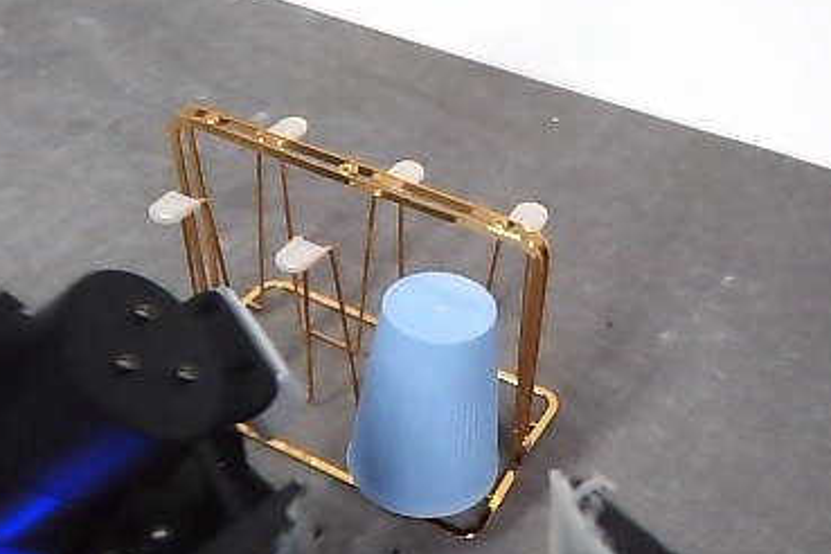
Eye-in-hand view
### Range to the pale blue ribbed cup at pixel x=424, y=431?
0.489 m

### Quick one: is the pale blue ribbed cup at pixel x=424, y=431 under 0.1 m wide?
yes

### How long is the pale blue ribbed cup at pixel x=424, y=431?
0.125 m

